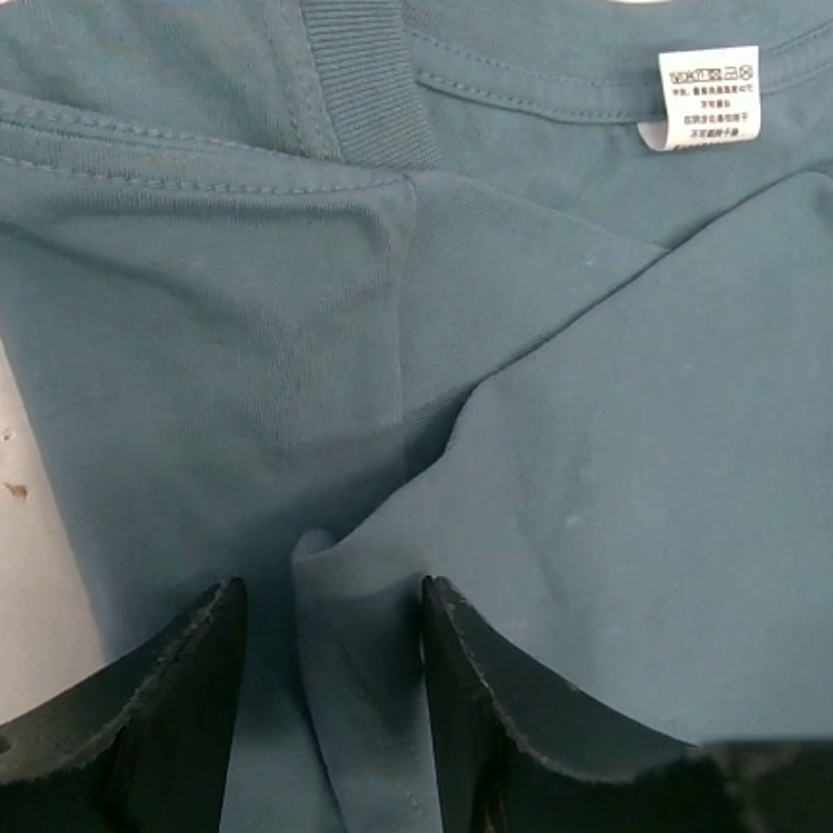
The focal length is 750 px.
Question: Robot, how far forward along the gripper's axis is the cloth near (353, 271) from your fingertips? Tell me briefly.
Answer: Around 4.4 cm to go.

